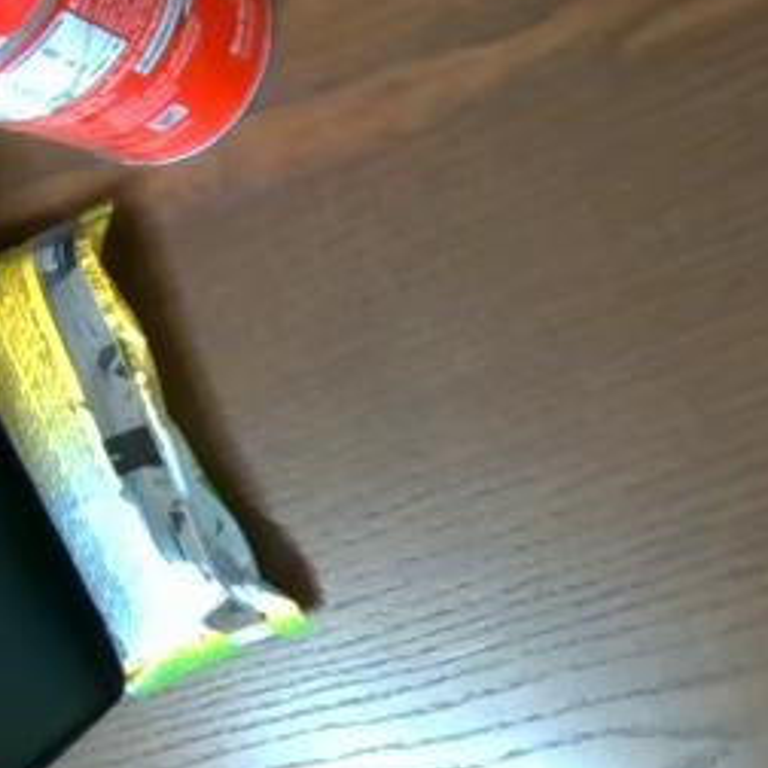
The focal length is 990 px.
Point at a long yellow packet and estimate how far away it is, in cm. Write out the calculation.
Position in the image: (53, 342)
Edge pixels: (13, 247), (210, 660)
Size in the image = sqrt((210 - 13)**2 + (660 - 247)**2) = 458 px
Real size ~ 11.7 cm
Distance = focal length * real size / size in the image = 990 * 11.7 / 458 = 25.3 cm
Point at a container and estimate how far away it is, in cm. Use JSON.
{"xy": [102, 62], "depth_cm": 18.0}
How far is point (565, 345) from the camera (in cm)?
25.5
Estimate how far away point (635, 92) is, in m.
0.239
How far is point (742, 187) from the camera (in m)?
0.242
